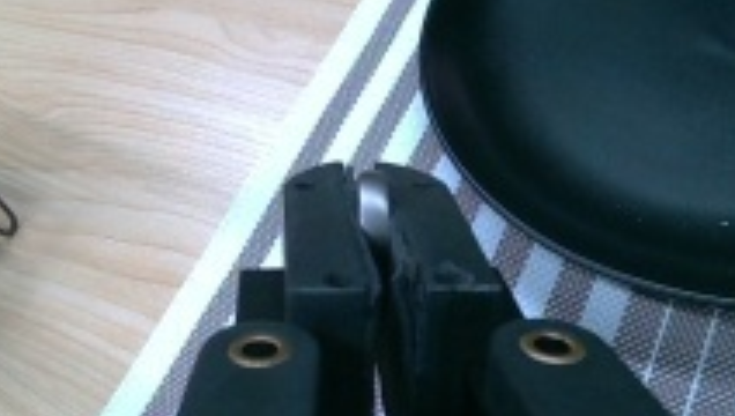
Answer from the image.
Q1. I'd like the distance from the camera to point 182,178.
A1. 12.4 in

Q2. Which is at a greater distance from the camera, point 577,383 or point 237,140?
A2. point 237,140

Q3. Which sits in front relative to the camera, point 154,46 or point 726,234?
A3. point 726,234

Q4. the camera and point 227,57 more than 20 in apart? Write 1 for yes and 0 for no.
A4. 0

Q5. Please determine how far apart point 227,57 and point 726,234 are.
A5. 8.6 in

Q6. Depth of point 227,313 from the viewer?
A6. 10.9 in

